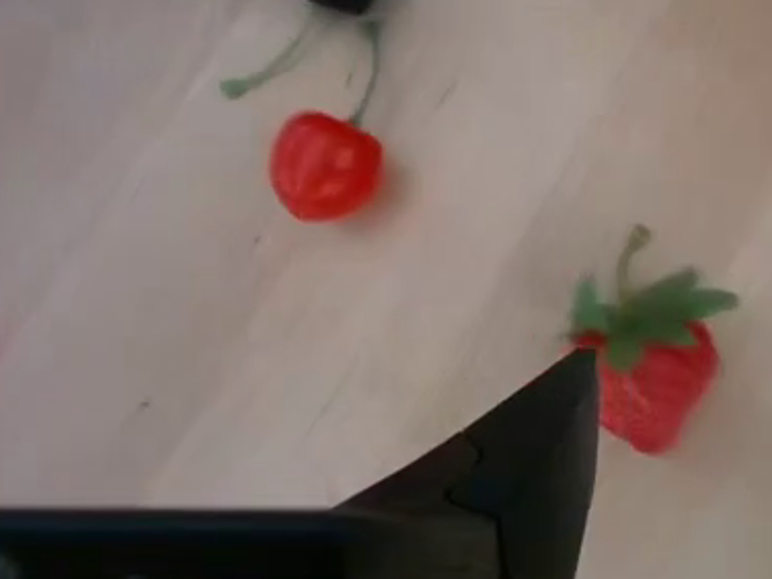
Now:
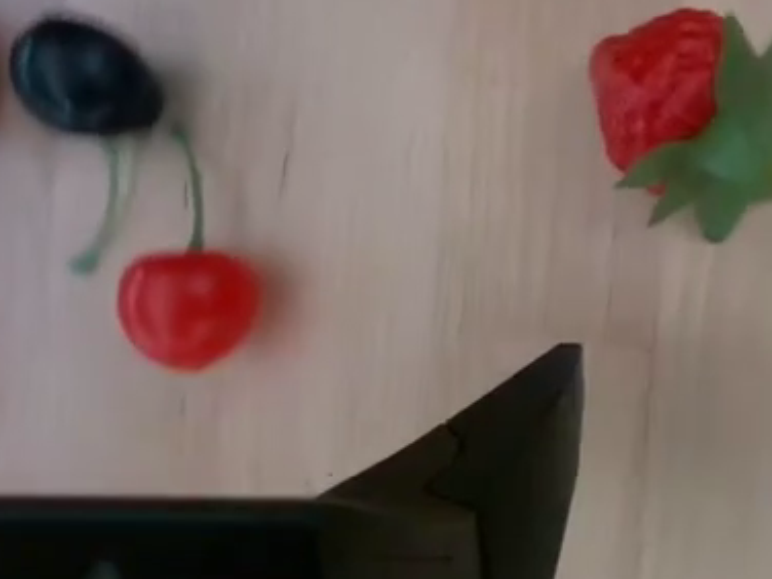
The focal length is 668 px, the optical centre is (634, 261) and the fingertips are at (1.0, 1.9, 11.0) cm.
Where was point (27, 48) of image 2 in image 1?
out of view
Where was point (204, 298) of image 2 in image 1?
[344, 167]
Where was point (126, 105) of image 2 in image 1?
out of view
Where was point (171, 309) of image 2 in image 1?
[316, 164]
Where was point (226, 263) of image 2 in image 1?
[373, 147]
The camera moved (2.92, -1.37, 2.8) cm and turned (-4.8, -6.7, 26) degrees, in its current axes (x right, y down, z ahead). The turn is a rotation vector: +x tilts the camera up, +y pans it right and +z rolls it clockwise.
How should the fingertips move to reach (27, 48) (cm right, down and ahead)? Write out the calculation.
In image 1: out of view, so can't triangulate
Estimated depth ≈ 12.7 cm
Right of the camera ≈ -11.7 cm
Down from the camera ≈ -4.1 cm
From the fingertips = (right, down, depth) - fingertips = (-11.7, -4.1, 12.7) - (1.0, 1.9, 11.0) = (-12.7, -6.0, 1.7) cm
Is that point where the fingertips would close? no
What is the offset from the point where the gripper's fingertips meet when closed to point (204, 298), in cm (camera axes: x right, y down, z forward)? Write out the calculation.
In image 1: (344, 167)
Lens distortion: small
Without the rotation = (344, 167) rotated by (4.8, 6.7, -26) degrees = (405, 232)
Disparity in x = 405 - 204 = 201 px
Pixels from centre = 405 - 634 = -229 px
Depth = (focal length × move right - pixels from centre × move ahead) / disparity = (668 × 2.92 - (-229) × 2.8) / 201 = (1950.56 - (-641.2)) / 201 = 2591.76 / 201 = 12.9 cm
Right of the camera = (x - centre x) × depth / focal length = (204 - 634) × 12.9 / 668 = -8.3 cm
Down from the camera = (y - centre y) × depth / focal length = (298 - 261) × 12.9 / 668 = 0.7 cm
From the fingertips = (right, down, depth) - fingertips = (-8.3, 0.7, 12.9) - (1.0, 1.9, 11.0) = (-9.3, -1.2, 1.9) cm
Is that point where the fingertips would close? no
